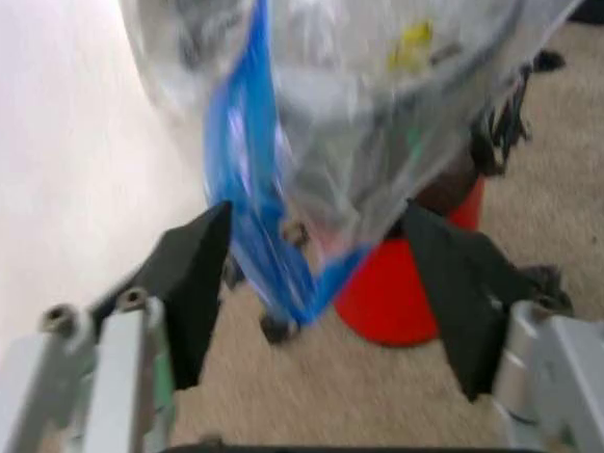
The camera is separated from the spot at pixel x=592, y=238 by forty-three centimetres.
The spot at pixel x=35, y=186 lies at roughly forty-two centimetres from the camera.
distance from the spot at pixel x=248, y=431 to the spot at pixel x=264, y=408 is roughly three centimetres
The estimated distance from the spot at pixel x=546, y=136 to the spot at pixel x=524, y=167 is seven centimetres.
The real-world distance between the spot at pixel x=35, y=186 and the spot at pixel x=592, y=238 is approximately seventy centimetres.
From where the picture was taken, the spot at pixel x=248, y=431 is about forty centimetres away.
